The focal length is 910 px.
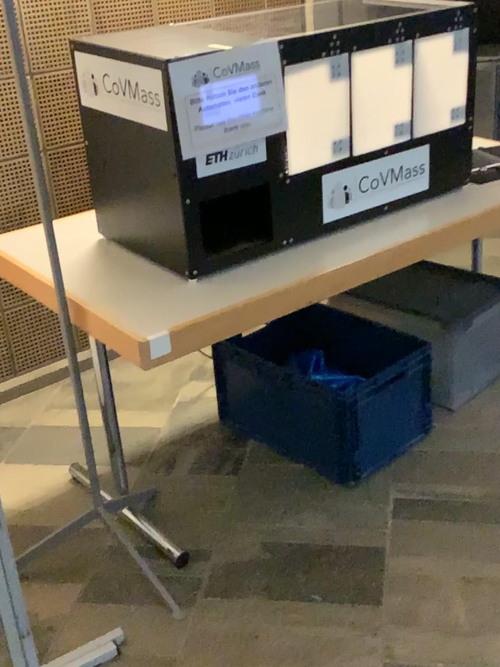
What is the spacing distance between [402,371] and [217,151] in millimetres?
955

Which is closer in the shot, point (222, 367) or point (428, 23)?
point (428, 23)

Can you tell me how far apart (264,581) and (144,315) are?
2.52ft

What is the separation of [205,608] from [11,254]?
1.04 metres

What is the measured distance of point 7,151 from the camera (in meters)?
2.97

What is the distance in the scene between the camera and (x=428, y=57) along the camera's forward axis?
2399 mm

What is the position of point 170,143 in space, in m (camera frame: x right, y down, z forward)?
(-0.18, -0.42, 2.03)

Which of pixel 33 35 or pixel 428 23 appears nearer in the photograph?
pixel 428 23

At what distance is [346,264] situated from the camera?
224cm

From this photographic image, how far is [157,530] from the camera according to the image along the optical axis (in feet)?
8.18

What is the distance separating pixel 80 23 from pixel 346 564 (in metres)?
1.92

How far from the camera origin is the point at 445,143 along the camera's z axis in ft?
8.38

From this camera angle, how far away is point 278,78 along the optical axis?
2.14 m

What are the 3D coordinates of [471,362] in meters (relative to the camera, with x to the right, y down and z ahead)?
(0.72, 0.10, 2.95)

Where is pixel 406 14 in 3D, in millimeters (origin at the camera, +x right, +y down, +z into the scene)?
(417, -849, 2378)

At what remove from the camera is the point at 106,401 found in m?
2.51

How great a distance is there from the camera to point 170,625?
218cm

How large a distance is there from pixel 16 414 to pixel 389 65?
5.71ft

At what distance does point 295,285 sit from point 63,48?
1353 millimetres

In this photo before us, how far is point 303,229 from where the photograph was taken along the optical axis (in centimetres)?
233
